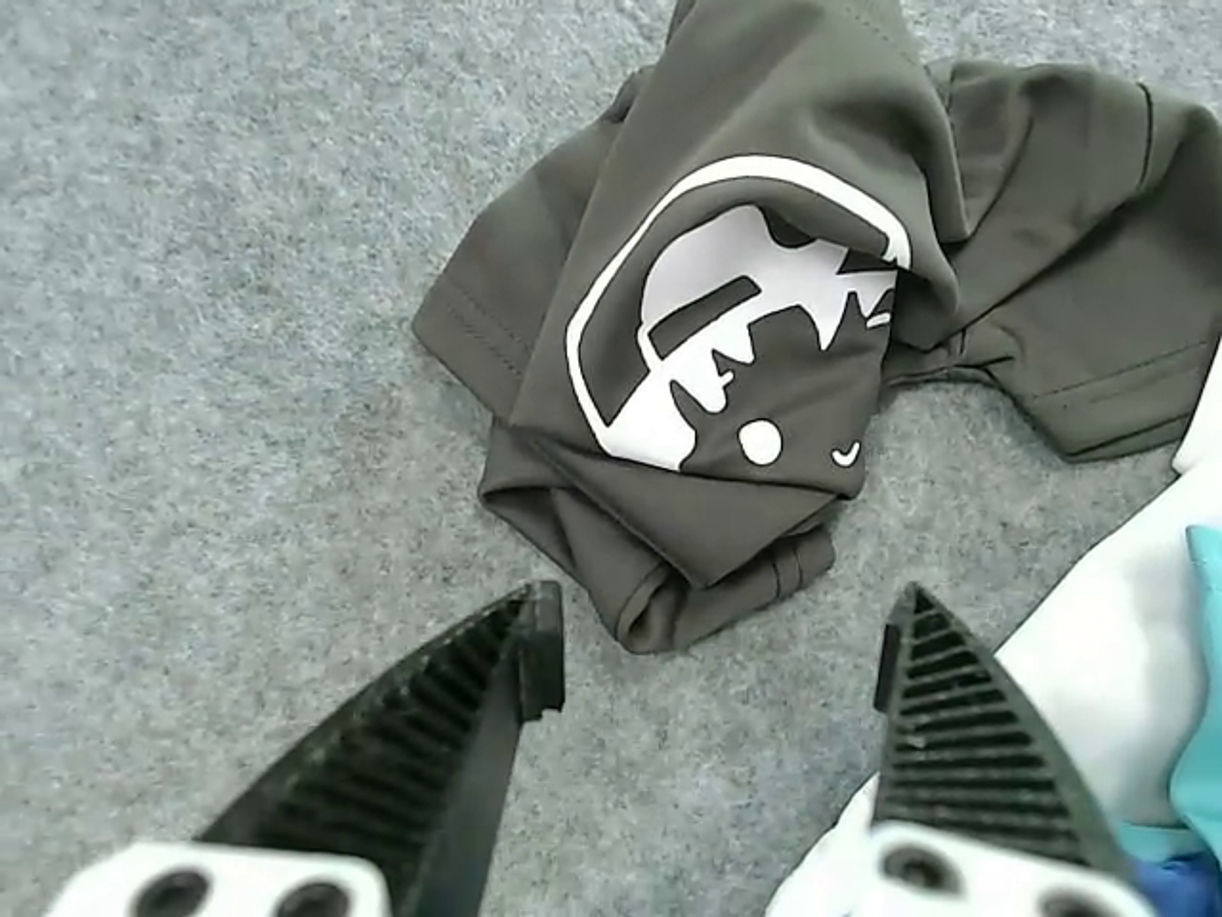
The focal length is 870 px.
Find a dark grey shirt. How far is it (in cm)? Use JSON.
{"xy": [764, 327], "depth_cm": 20.5}
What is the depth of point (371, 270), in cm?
23.9
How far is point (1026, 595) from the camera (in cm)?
23.7
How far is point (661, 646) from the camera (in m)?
0.219
